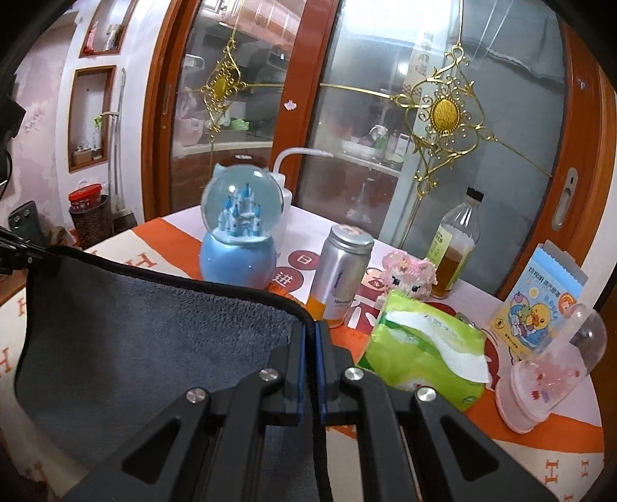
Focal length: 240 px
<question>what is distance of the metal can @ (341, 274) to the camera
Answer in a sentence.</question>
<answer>The depth of the metal can @ (341, 274) is 244 mm.</answer>
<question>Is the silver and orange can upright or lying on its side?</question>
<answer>Upright</answer>
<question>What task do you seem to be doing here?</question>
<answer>I seem to be handling a dark grey cloth on a table, perhaps to fold or spread it.</answer>
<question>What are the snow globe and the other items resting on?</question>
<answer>A table with a patterned orange and white cover</answer>
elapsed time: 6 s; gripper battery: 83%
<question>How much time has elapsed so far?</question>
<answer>6 seconds have elapsed so far.</answer>
